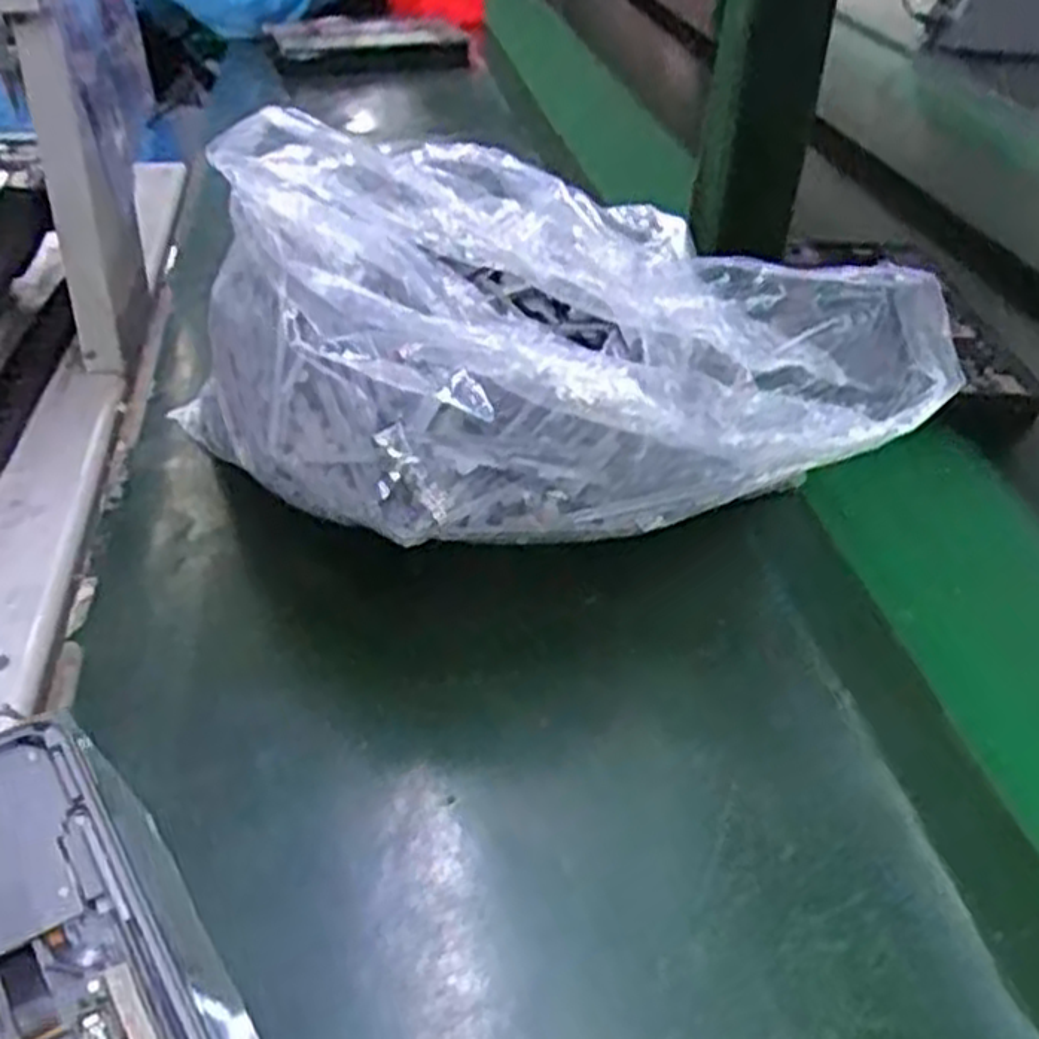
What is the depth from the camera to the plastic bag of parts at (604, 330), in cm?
53.1
